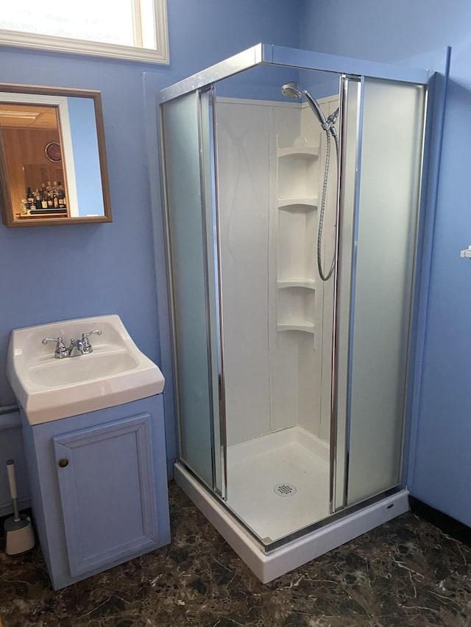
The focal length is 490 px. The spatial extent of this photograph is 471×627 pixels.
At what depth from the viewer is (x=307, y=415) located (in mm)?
2904

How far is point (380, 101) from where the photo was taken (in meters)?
1.84

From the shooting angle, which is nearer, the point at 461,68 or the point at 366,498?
the point at 461,68

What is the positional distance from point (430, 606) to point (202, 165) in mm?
1897

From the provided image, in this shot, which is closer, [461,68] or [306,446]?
[461,68]

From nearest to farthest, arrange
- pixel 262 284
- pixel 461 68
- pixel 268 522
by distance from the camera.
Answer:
pixel 461 68 → pixel 268 522 → pixel 262 284

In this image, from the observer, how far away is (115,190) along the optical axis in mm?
2242

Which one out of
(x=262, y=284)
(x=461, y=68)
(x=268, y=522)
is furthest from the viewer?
(x=262, y=284)

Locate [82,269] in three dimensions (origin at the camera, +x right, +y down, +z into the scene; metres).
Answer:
(-0.70, -0.20, 2.24)

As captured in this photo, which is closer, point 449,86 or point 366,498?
point 449,86

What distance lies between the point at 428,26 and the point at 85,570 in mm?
2530

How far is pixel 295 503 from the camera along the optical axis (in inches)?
92.6

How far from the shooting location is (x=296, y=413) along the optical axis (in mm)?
2977

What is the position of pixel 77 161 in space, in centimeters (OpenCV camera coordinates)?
(-67, -64, 207)

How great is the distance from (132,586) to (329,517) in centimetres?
86

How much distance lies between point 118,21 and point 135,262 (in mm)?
1101

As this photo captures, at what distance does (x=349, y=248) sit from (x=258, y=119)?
0.99 m

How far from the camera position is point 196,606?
1.84 m

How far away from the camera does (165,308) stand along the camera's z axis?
8.09 ft

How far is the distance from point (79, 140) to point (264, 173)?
0.95 m

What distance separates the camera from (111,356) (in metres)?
2.17

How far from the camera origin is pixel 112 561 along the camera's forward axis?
202 cm

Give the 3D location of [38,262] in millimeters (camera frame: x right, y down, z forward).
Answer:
(-858, -224, 2137)
